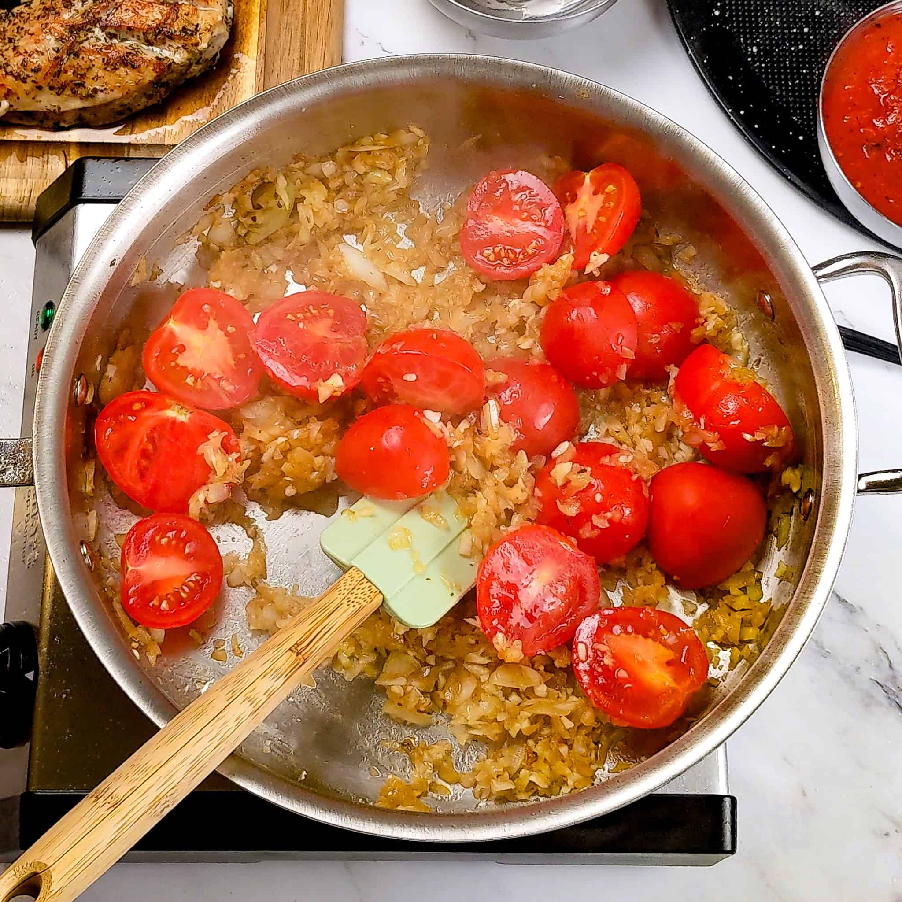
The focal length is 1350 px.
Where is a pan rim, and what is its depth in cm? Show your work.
Location: (526, 812)
Edge pixels: (65, 294), (822, 597)
Size in pixels = sqrt((822 - 65)^2 + (597 - 294)^2) = 815 px
Actual size ≈ 30.7 cm
Depth = focal length * actual size / size in pixels = 1350 * 30.7 / 815 = 50.9 cm
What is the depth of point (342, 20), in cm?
62.6
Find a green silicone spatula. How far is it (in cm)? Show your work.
Location: (406, 553)
Edge pixels: (339, 517), (467, 589)
Size in pixels = sqrt((467 - 339)^2 + (589 - 517)^2) = 147 px
Actual size ≈ 5.8 cm
Depth = focal length * actual size / size in pixels = 1350 * 5.8 / 147 = 53.3 cm
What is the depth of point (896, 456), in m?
0.612
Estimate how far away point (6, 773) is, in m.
0.539
